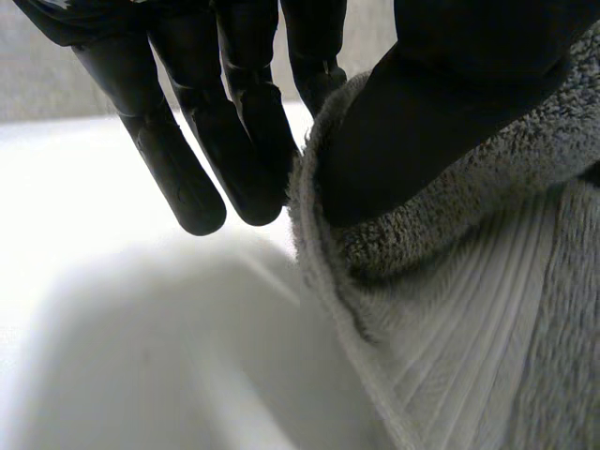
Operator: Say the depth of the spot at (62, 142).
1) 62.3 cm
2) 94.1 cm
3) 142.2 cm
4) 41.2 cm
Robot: 4) 41.2 cm
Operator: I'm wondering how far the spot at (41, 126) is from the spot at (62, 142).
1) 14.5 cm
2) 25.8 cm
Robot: 1) 14.5 cm
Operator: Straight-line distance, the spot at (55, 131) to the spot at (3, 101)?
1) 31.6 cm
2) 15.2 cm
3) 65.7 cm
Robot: 2) 15.2 cm
